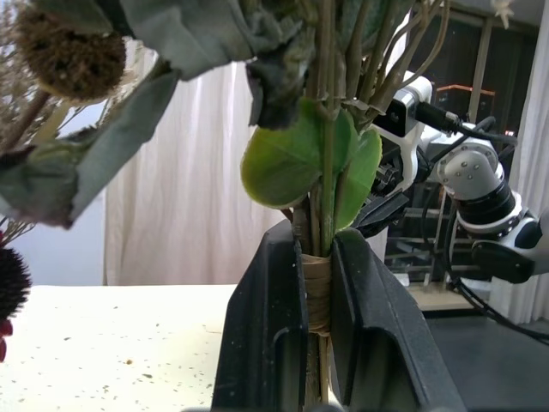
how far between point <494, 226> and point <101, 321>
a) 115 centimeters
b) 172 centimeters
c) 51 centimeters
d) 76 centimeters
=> c
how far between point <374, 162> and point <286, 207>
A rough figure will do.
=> 3 centimeters
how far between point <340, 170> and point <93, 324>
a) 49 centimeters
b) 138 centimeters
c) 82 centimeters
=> a
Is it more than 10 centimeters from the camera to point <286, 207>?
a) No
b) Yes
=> a
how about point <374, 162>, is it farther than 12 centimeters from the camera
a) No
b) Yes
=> a
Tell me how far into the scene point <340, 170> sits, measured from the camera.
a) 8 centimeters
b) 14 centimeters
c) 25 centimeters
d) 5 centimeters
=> a
